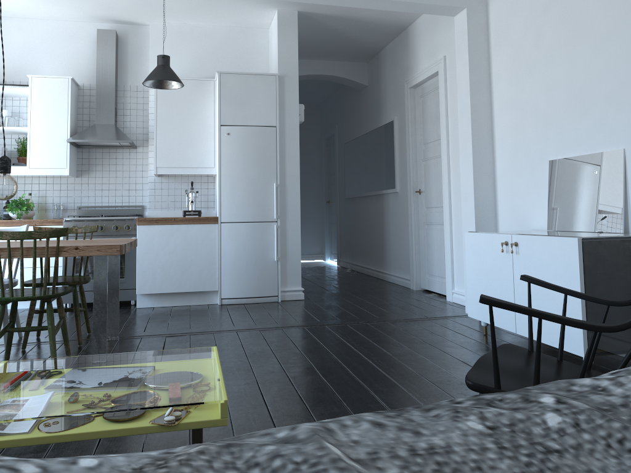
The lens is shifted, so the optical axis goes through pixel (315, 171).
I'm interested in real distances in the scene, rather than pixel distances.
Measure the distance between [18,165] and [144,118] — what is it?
1374mm

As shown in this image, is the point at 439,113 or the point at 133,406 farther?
the point at 133,406

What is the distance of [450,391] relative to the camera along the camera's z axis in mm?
2664

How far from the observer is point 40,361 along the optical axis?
4053 mm

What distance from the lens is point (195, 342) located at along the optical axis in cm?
381

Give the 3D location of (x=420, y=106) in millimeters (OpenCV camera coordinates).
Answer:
(1213, -758, 6265)

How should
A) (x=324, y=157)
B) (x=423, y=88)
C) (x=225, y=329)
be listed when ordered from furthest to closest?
(x=324, y=157) > (x=423, y=88) > (x=225, y=329)

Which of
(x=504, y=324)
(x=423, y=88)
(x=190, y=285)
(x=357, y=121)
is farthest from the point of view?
(x=357, y=121)

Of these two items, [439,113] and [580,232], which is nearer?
[580,232]

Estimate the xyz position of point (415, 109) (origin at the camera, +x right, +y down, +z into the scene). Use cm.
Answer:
(118, -74, 639)

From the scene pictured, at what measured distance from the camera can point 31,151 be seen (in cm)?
556

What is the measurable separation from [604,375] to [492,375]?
4.82 feet

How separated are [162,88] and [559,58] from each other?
3.56m

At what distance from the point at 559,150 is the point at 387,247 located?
3.59 meters

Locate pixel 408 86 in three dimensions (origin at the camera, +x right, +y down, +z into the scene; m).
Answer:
(1.09, -1.01, 6.40)

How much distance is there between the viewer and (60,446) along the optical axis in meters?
2.09

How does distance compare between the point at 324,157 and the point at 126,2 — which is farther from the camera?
the point at 324,157

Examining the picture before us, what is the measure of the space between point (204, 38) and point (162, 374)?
12.8ft

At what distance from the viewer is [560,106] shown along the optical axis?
3.81m

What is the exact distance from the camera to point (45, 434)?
4.28 feet

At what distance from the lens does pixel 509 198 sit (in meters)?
4.41

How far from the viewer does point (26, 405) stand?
6.36 m

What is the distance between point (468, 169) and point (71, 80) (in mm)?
4144
